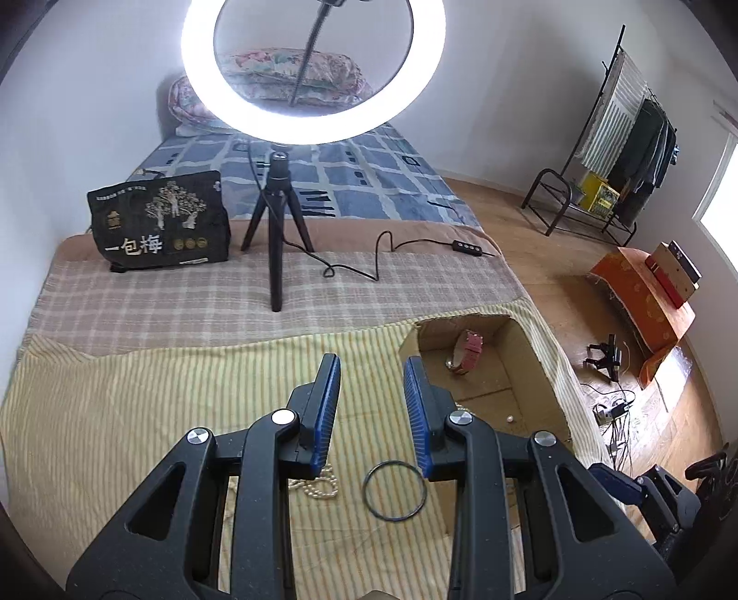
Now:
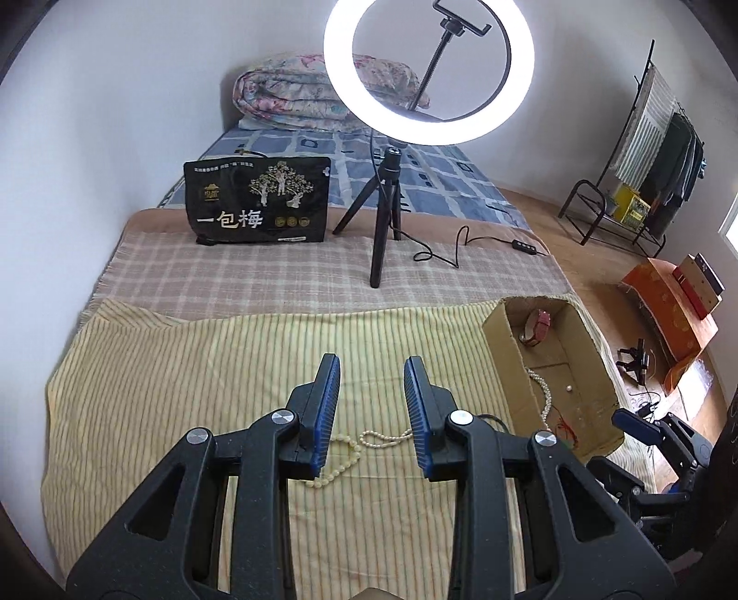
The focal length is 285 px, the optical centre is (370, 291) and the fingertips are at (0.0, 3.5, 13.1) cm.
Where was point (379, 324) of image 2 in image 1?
[272, 356]
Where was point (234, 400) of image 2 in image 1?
[131, 439]
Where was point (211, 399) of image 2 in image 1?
[113, 438]
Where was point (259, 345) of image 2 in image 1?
[152, 382]
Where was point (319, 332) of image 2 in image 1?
[208, 367]
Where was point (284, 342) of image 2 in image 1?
[174, 379]
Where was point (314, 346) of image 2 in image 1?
[202, 383]
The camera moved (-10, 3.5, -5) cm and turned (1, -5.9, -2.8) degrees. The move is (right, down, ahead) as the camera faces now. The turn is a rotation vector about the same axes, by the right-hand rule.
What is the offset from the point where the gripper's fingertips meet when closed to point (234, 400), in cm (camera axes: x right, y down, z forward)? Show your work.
Same point in image 1: (131, 439)
Lens distortion: too large to triangulate
Depth: about 27.0 cm
Right of the camera: about -14.9 cm
Down from the camera: about 11.9 cm
From the fingertips = (right, down, depth) - fingertips = (-14.9, 11.9, 27.0) - (0.0, 3.5, 13.1) = (-14.9, 8.4, 13.9) cm
Between the fingers? no
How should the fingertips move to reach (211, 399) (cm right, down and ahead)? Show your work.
Same point in image 1: (113, 438)
Lens distortion: too large to triangulate
Depth: about 26.2 cm
Right of the camera: about -17.6 cm
Down from the camera: about 11.9 cm
From the fingertips = (right, down, depth) - fingertips = (-17.6, 11.9, 26.2) - (0.0, 3.5, 13.1) = (-17.6, 8.4, 13.1) cm
Between the fingers? no
